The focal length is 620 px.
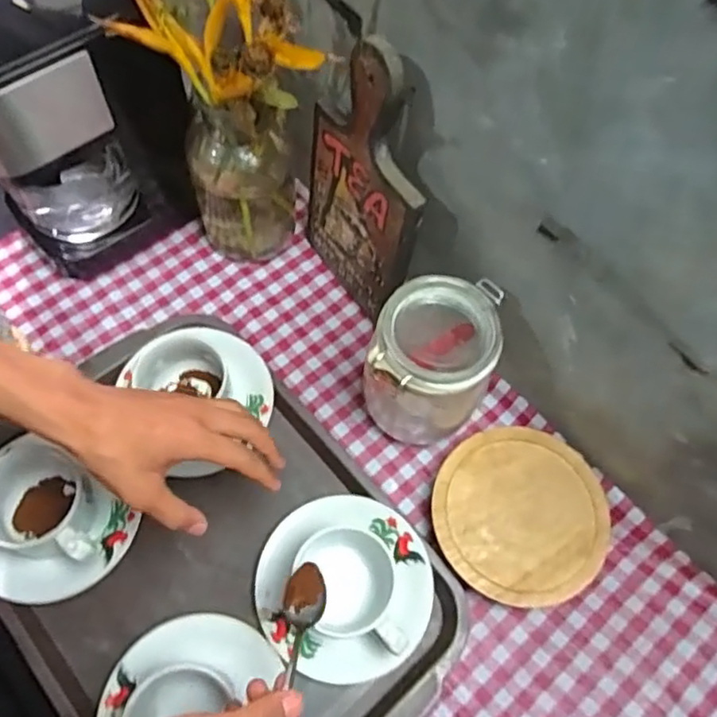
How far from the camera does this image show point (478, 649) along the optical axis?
0.53 meters

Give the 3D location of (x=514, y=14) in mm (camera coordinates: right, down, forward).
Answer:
(91, -200, 361)

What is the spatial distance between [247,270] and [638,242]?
16.30 inches

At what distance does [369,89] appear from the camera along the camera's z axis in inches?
17.72

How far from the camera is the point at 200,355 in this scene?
58.8cm

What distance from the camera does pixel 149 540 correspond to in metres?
0.55

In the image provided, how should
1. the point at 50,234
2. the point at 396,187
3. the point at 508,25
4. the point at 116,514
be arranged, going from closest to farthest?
the point at 508,25 < the point at 396,187 < the point at 116,514 < the point at 50,234

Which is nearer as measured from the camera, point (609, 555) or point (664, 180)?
point (664, 180)

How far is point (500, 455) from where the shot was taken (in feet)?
1.86

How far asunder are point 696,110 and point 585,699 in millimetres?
436

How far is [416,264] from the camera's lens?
552mm

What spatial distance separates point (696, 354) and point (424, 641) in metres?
0.31

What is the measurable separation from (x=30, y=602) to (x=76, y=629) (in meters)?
0.04

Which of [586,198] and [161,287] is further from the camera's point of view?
[161,287]

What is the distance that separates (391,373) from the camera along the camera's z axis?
476 mm

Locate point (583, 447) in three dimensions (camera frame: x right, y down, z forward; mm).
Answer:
(205, 81, 566)

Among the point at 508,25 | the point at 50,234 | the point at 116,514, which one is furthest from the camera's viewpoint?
the point at 50,234

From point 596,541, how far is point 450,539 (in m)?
0.13

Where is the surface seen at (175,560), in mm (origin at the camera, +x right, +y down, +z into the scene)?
(-161, 178, 546)

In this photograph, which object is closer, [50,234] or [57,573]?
[57,573]

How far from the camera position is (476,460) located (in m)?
0.57

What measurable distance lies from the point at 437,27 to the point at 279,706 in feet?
1.44

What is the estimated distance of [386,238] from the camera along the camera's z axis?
53.5cm
